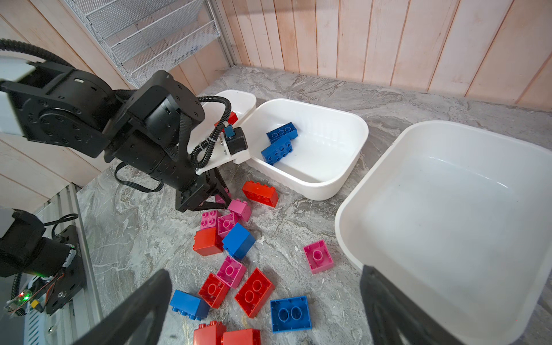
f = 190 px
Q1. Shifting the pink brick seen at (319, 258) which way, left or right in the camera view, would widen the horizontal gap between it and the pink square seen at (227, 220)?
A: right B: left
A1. A: right

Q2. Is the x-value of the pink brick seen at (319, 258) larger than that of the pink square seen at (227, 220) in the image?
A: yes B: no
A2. A: yes

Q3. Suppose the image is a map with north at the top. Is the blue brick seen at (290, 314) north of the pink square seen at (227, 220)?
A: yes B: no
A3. B: no

